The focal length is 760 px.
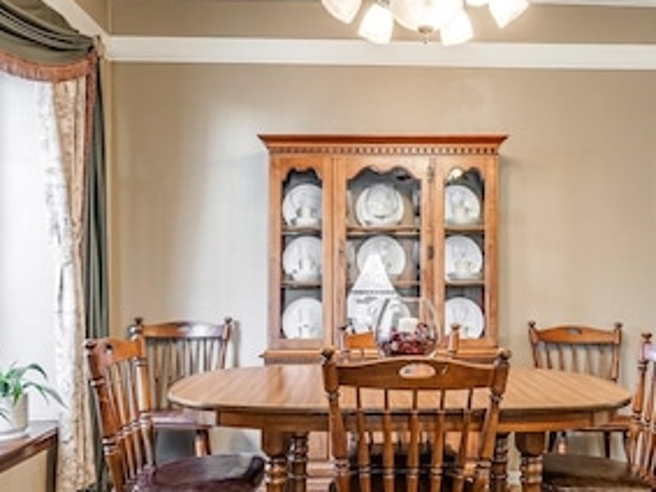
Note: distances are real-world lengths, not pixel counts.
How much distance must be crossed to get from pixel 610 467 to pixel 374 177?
6.77ft

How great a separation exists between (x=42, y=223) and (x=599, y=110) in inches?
118

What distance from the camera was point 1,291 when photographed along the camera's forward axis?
3621 mm

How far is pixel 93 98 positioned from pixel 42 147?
0.51 meters

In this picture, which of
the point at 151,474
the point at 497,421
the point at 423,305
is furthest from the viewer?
the point at 423,305

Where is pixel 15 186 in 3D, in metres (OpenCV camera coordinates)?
(-1.43, -0.26, 3.66)

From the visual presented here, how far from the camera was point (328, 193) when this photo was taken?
4.01 m

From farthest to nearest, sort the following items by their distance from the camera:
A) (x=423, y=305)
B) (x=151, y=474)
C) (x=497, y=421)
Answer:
(x=423, y=305), (x=151, y=474), (x=497, y=421)

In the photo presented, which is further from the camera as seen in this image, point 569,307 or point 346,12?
point 569,307

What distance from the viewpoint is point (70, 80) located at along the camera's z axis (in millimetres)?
3610

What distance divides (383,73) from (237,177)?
1.00 m

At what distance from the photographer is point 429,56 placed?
14.2 ft

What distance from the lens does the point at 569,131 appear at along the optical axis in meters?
4.30

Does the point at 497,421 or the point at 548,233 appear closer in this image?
the point at 497,421

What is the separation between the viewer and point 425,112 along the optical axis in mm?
4323

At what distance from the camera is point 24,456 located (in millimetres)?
3272

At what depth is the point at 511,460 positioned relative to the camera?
13.6ft

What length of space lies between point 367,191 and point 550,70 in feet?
4.15

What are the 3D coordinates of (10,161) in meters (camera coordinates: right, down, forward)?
(-1.45, -0.38, 3.67)

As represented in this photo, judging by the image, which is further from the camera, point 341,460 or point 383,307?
point 383,307

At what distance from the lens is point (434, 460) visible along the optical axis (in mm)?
2013

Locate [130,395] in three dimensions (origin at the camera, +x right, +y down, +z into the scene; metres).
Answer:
(-0.71, 0.55, 2.80)

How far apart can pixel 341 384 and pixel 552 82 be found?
9.66 ft
